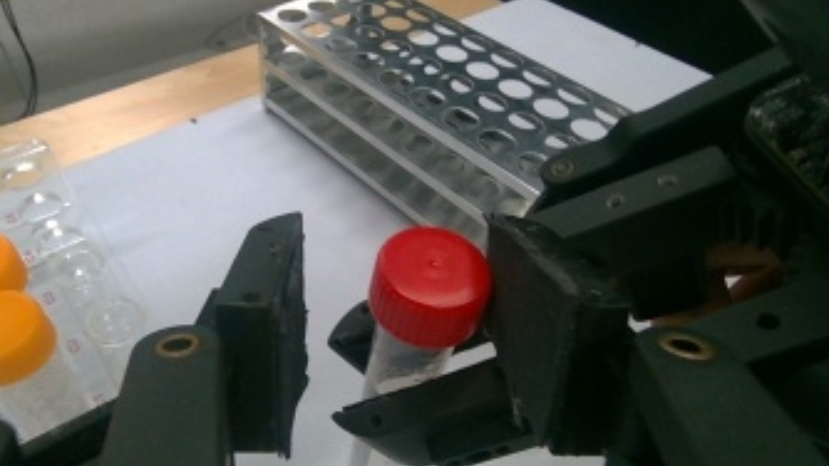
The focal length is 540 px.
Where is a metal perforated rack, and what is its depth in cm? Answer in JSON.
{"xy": [440, 115], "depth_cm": 27.5}
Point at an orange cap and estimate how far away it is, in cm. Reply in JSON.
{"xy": [1, 330], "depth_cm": 12.3}
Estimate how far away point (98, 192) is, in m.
0.329
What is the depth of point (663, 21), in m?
0.929
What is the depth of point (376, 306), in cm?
9.9
